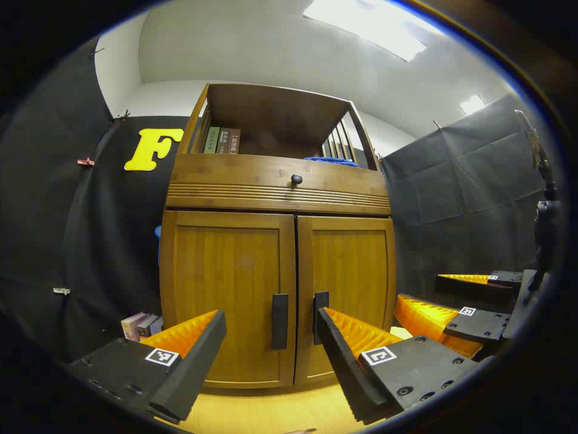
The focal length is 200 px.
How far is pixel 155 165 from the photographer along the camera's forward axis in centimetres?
72.7

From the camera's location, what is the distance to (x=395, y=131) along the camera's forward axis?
2.10m

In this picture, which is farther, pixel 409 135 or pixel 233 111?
pixel 409 135

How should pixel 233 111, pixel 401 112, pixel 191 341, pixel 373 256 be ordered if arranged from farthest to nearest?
pixel 401 112, pixel 233 111, pixel 373 256, pixel 191 341

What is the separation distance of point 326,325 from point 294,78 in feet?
7.50

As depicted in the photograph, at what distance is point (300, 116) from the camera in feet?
2.47

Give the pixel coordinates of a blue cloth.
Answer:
(332, 160)

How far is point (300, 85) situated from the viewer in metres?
1.67

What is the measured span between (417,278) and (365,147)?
3.156 ft

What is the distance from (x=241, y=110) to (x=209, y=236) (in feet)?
2.17

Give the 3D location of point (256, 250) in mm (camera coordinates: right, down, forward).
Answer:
(-64, 75, 370)

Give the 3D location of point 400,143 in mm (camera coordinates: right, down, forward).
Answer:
(1467, -1059, 2026)

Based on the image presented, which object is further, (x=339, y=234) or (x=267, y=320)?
(x=339, y=234)

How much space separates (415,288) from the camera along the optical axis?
0.95m

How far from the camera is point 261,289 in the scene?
13.92 inches

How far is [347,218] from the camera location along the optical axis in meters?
0.44

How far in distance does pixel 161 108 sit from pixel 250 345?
1.96 metres

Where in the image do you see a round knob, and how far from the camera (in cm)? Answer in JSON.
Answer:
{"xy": [297, 179], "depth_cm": 42.0}

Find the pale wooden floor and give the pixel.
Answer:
[271, 413]

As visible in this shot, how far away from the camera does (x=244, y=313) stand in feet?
1.09
